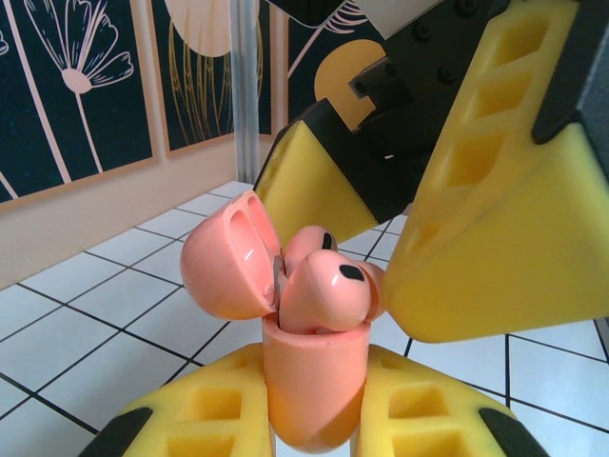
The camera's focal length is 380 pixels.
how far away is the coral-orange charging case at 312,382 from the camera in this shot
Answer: Roughly 66 millimeters
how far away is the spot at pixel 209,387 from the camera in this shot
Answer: Roughly 70 millimeters
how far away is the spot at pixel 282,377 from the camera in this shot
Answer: Roughly 68 millimeters
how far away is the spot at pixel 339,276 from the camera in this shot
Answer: Roughly 64 millimeters
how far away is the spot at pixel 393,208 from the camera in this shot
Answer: Roughly 172 millimeters
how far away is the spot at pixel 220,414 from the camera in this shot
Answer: Roughly 70 millimeters
